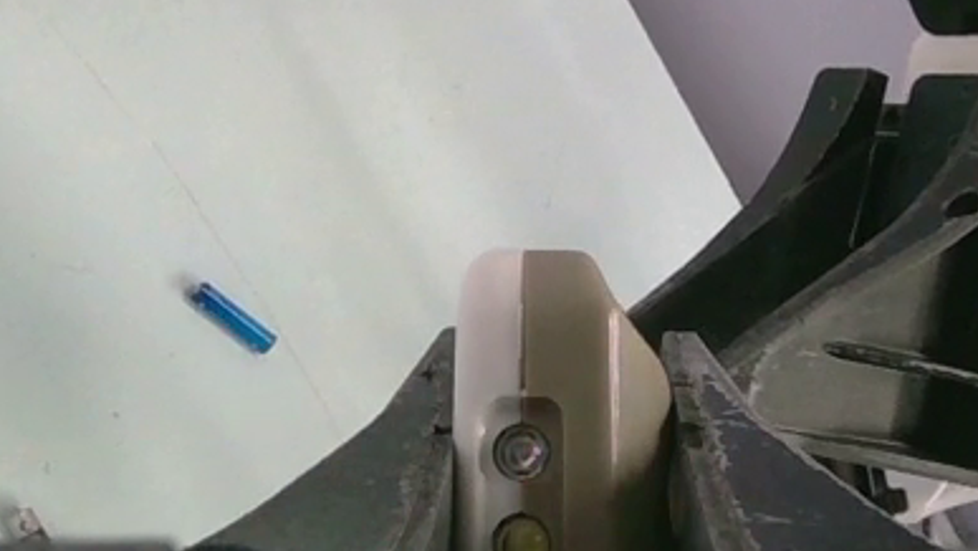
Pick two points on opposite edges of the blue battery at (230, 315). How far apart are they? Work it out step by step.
Physical size ≈ 4.5 cm
Endpoints: (194, 288), (272, 348)
Size in pixels = √((272 − 194)² + (348 − 288)²) = 98 px
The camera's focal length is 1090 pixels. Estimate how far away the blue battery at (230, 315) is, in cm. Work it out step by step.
Depth = focal length × physical size ÷ size in pixels = 1090 × 4.5 ÷ 98 = 50.1 cm
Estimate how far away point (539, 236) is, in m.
0.682
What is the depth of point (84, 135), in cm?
48.5
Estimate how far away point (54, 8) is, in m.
0.496
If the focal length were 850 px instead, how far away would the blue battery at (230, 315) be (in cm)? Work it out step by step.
Depth = focal length × physical size ÷ size in pixels = 850 × 4.5 ÷ 98 = 39.0 cm
